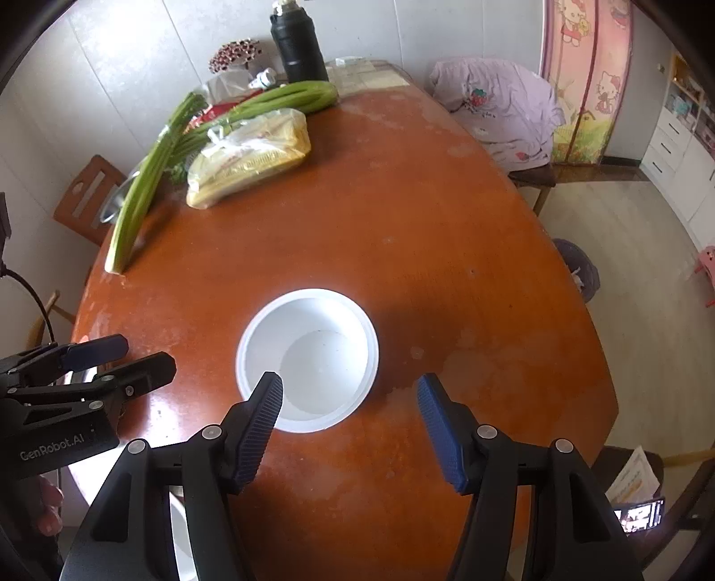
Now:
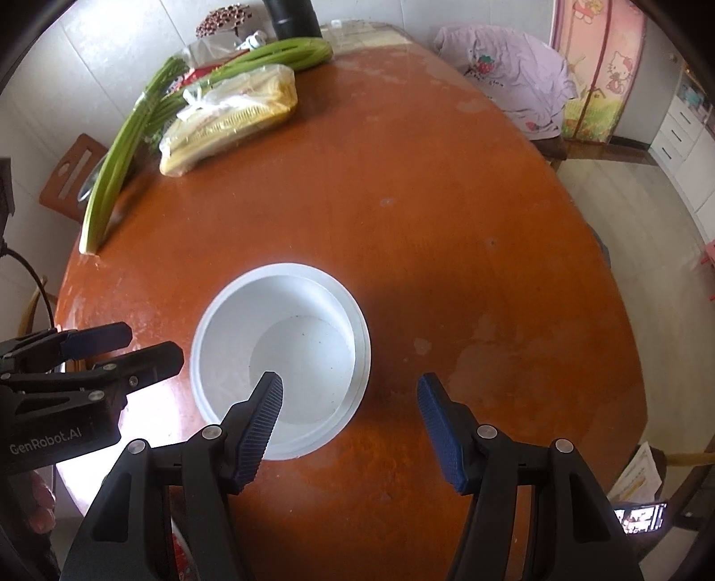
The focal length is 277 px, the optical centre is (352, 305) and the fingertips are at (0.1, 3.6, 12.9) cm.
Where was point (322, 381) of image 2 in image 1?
[338, 378]
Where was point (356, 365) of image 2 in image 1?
[367, 366]
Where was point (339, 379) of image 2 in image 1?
[353, 377]
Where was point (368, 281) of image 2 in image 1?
[374, 303]
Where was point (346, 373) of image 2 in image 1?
[358, 373]
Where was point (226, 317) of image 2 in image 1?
[262, 333]
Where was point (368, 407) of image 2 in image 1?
[375, 400]
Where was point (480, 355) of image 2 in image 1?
[462, 359]
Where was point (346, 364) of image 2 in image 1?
[358, 366]
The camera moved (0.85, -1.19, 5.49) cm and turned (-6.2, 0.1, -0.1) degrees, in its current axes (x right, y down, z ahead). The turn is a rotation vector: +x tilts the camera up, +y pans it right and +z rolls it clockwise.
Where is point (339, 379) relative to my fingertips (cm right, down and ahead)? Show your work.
Match in image 1: (353, 377)
Lens distortion: small
With the camera's turn undone = (353, 377) rotated by (6.2, -0.1, 0.1) degrees = (352, 346)
Shift in y = 346 - 379 = -33 px
Pixels from centre = 346 - 305 = 41 px
Depth = (focal length · move down - pixels from centre · move ahead) / shift = (277 · (-1.19) - 41 · 5.49) / (-33) = (-329.63 - 225.09) / (-33) = -554.72 / (-33) = 16.8 cm
Right of the camera = (x - centre x) · depth / focal length = (339 - 352) · 16.8 / 277 = -0.8 cm
Down from the camera = (y - centre y) · depth / focal length = (379 - 305) · 16.8 / 277 = 4.5 cm
From the fingertips = (right, down, depth) - fingertips = (-0.8, 4.5, 16.8) - (0.1, 3.6, 12.9) = (-0.9, 0.9, 3.9) cm
Would closing now pinch that exact spot? no
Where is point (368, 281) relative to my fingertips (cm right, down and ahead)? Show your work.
Match in image 1: (374, 303)
Lens distortion: small
With the camera's turn undone = (374, 303) rotated by (6.2, -0.1, 0.1) degrees = (374, 273)
Shift in y = 273 - 281 = -8 px, too small to triangulate
Depth ≈ 20.2 cm
Right of the camera = (x - centre x) · depth / focal length = (368 - 352) · 20.2 / 277 = 1.2 cm
Down from the camera = (y - centre y) · depth / focal length = (281 - 305) · 20.2 / 277 = -1.8 cm
From the fingertips = (right, down, depth) - fingertips = (1.2, -1.8, 20.2) - (0.1, 3.6, 12.9) = (1.1, -5.4, 7.3) cm
Would closing now pinch that exact spot? no
